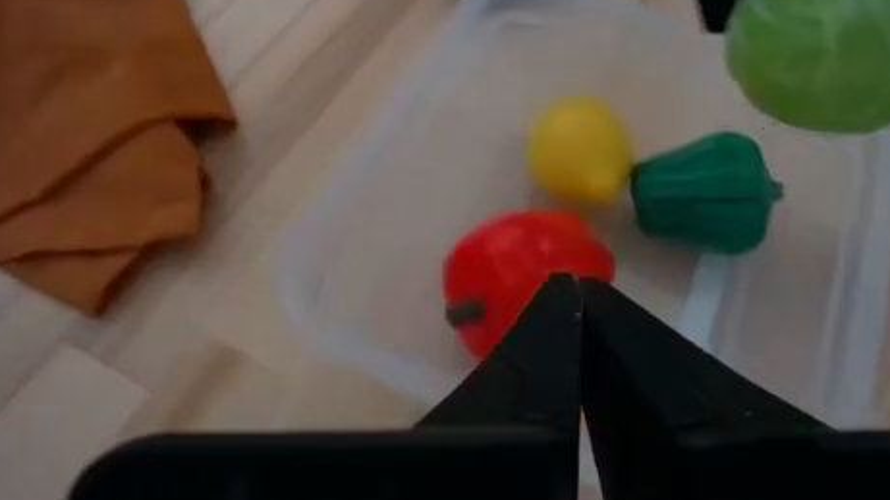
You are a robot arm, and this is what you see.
> Grasp planning: width of the yellow fruit?
1) 0.083 m 2) 0.041 m 3) 0.028 m 4) 0.058 m
2
> Check which of the yellow fruit and the red tomato at pixel x=528, y=246 is farther from the camera.
1) the yellow fruit 2) the red tomato
1
